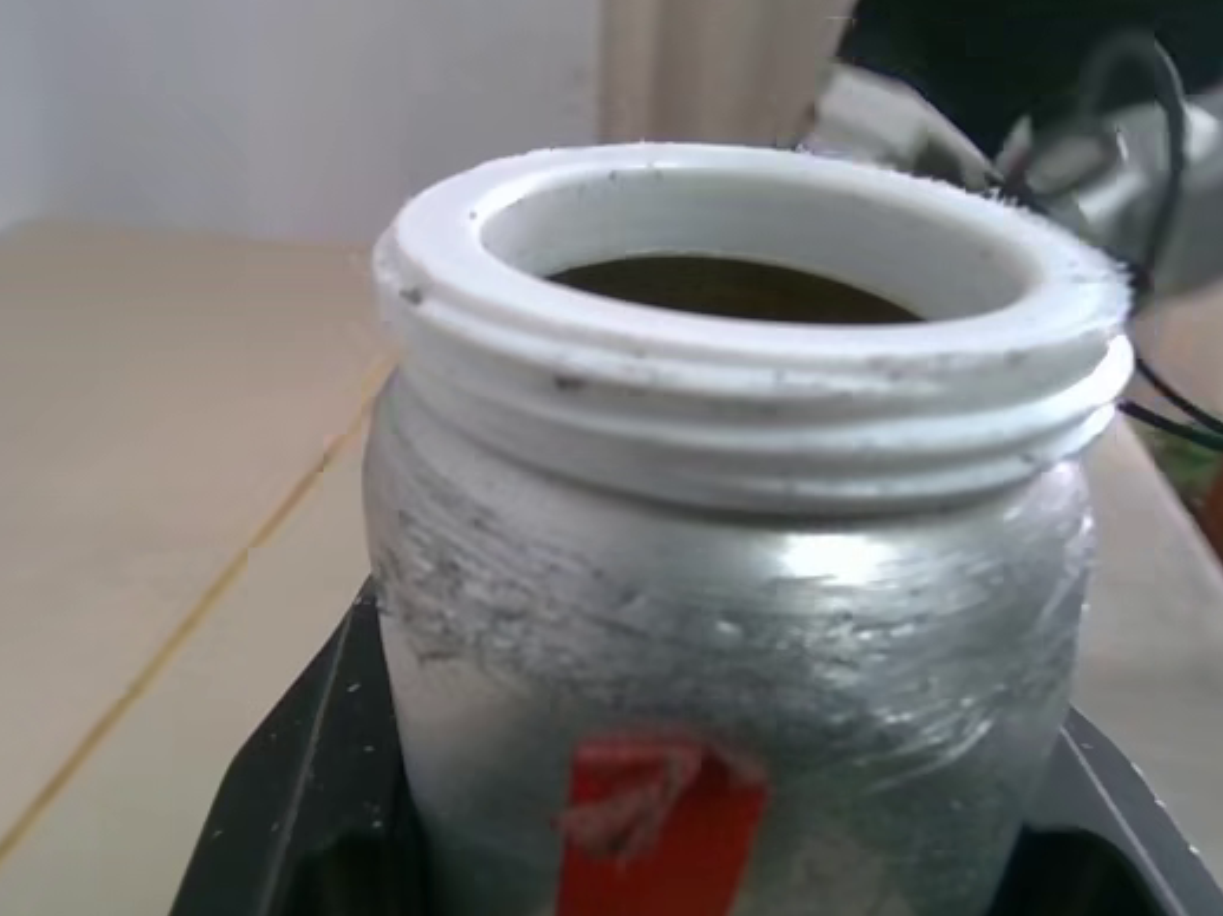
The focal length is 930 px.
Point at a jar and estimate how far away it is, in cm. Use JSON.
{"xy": [546, 499], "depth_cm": 5.4}
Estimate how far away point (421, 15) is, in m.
0.788
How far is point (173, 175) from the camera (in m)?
0.845
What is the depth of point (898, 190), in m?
0.064
